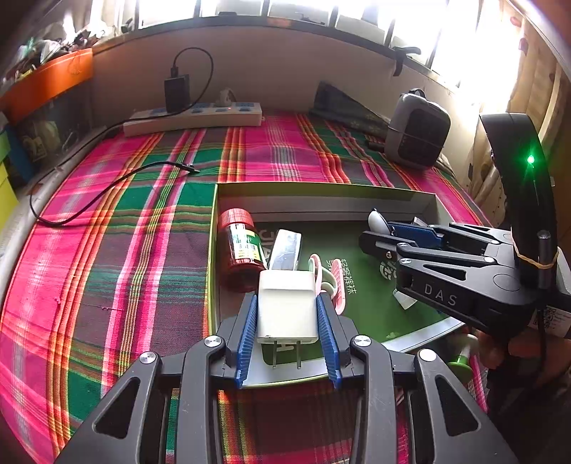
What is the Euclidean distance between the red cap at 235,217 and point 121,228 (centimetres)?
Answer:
12.0 cm
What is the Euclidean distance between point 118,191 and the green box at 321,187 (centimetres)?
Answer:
22.5 cm
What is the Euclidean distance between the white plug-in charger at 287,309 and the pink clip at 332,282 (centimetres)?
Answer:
4.9 cm
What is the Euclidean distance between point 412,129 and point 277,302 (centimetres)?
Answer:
34.8 cm
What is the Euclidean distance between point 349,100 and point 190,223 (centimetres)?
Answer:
40.8 cm
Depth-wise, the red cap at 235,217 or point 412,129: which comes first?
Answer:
the red cap at 235,217
